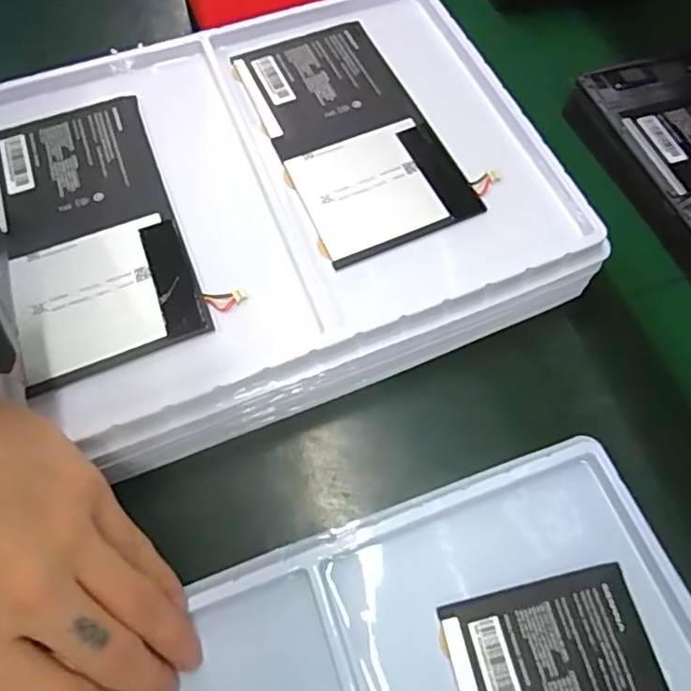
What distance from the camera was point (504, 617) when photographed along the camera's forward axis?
0.286m

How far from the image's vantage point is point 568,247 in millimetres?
306

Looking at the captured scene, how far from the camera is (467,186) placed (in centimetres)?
32.8

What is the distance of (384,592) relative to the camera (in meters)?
0.290

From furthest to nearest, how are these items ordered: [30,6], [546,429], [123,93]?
[30,6], [123,93], [546,429]

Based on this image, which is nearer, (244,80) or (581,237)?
(581,237)

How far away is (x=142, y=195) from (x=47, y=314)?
0.267 ft

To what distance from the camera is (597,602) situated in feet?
0.944

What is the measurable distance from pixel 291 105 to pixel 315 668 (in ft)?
0.999

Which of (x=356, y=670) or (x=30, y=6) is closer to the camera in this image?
(x=356, y=670)

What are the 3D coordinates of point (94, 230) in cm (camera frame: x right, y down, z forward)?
(-13.6, -6.3, 31.3)

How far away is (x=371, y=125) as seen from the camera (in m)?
0.342

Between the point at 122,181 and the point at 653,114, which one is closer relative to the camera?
the point at 122,181

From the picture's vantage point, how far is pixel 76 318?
11.64 inches

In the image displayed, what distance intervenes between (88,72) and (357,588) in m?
0.340

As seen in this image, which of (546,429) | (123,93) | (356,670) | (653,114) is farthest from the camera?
(653,114)

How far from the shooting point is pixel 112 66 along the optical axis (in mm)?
361

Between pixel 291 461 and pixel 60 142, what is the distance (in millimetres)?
230

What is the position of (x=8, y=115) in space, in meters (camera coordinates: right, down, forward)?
(-0.204, -0.140, 0.344)

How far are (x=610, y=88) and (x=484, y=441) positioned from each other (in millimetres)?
286

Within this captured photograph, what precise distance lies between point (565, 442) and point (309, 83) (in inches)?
10.34

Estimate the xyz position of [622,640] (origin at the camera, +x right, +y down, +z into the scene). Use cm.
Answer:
(12.7, 13.3, 28.2)

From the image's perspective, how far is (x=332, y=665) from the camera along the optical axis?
0.282m
